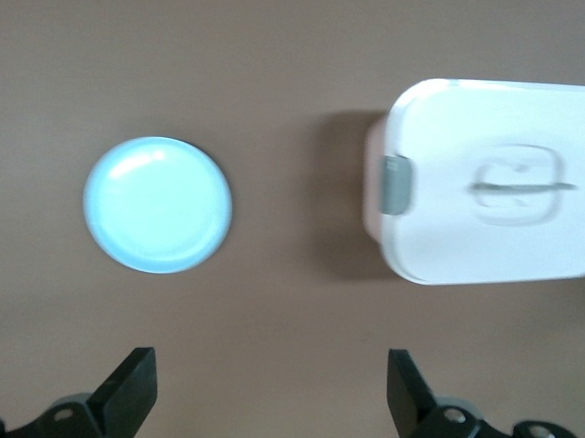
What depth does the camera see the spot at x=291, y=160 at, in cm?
56.9cm

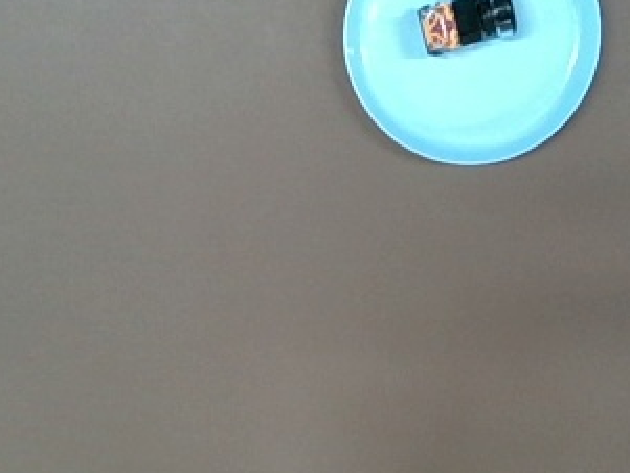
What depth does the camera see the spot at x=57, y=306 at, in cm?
68.2cm

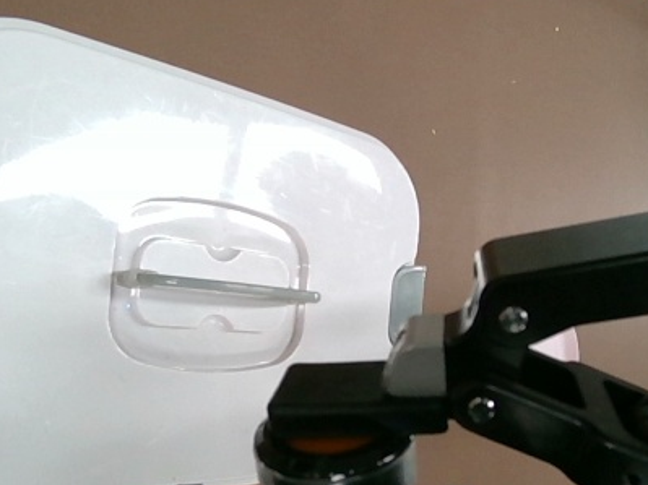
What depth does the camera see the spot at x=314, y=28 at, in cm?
60.3cm

